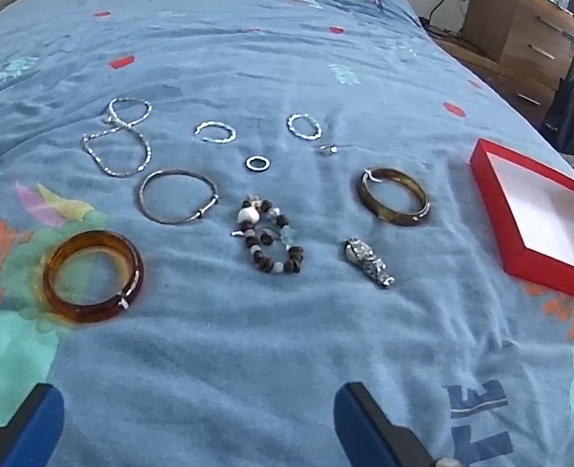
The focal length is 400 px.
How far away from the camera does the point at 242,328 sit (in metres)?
0.257

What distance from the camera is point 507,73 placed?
1623 mm

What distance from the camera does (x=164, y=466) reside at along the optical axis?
0.181 m

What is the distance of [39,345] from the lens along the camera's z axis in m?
0.214

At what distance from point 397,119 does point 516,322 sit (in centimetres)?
32.4

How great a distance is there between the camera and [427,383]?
0.836 ft

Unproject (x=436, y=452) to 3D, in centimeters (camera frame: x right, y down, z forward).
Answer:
(10.6, 13.6, 22.3)

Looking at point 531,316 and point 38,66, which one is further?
point 38,66

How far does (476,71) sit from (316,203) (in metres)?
1.714

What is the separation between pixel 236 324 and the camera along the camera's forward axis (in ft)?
0.847

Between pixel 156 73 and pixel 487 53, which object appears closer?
pixel 156 73

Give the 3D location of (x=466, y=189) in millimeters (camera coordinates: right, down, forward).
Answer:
(212, -55, 437)

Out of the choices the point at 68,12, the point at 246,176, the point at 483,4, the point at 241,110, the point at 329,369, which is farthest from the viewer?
the point at 483,4

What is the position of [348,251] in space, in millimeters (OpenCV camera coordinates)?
(51, 14, 325)

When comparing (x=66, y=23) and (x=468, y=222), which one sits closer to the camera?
(x=468, y=222)

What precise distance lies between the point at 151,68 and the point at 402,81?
44.0 centimetres

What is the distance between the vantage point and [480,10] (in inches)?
65.61

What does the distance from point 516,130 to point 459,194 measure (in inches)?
15.59

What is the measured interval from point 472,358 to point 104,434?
0.264 m

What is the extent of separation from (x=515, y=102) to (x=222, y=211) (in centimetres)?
197.0

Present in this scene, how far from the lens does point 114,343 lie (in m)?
0.228

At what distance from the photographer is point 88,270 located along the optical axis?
0.264 metres

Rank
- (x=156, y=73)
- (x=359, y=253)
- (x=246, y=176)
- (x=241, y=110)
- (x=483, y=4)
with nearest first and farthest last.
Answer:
(x=359, y=253) → (x=246, y=176) → (x=241, y=110) → (x=156, y=73) → (x=483, y=4)
